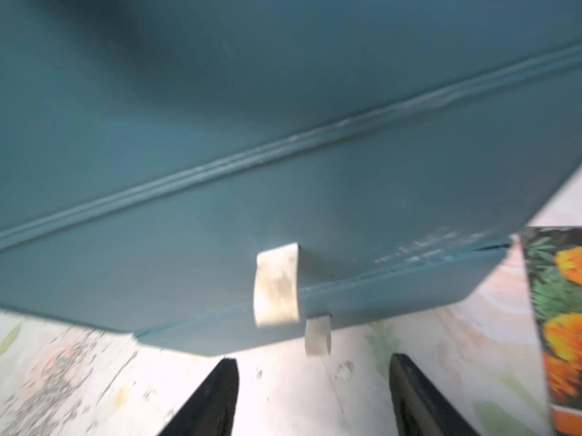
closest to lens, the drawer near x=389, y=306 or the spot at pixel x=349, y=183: The spot at pixel x=349, y=183
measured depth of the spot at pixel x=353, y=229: 8 cm
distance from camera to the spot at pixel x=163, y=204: 6 cm
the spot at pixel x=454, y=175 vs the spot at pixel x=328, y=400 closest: The spot at pixel x=454, y=175
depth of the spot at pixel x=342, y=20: 4 cm
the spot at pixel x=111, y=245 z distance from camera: 7 cm
